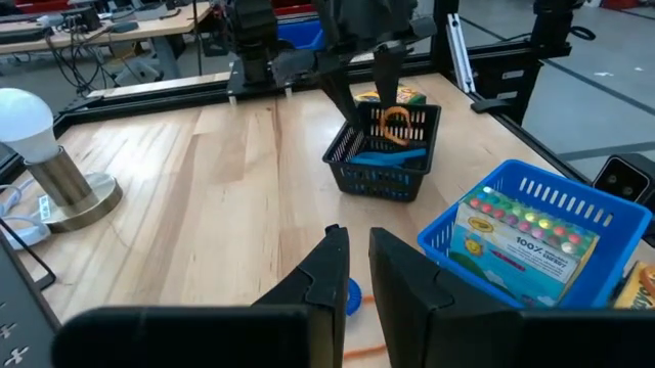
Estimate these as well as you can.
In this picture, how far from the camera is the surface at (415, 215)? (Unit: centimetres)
35.5 cm
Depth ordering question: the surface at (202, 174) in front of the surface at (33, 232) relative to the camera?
No
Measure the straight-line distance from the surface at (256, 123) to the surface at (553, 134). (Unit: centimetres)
203.9 cm
